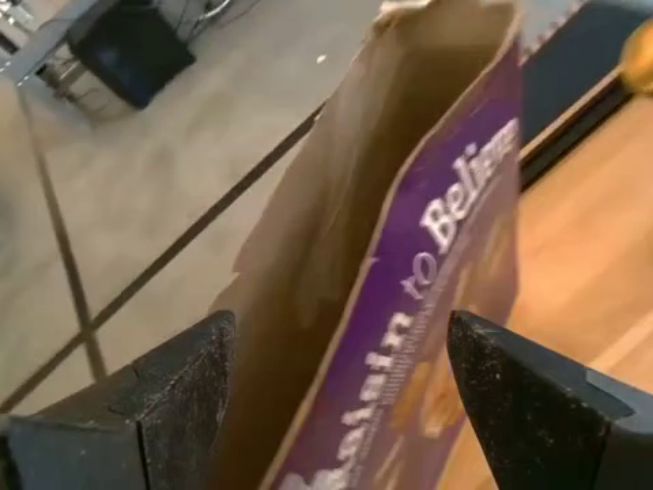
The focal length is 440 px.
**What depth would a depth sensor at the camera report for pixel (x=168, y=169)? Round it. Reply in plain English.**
That's 222 centimeters.

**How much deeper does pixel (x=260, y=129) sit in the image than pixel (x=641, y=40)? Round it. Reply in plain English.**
That's about 175 centimeters.

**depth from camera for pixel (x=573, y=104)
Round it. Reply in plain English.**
46 centimeters or so.

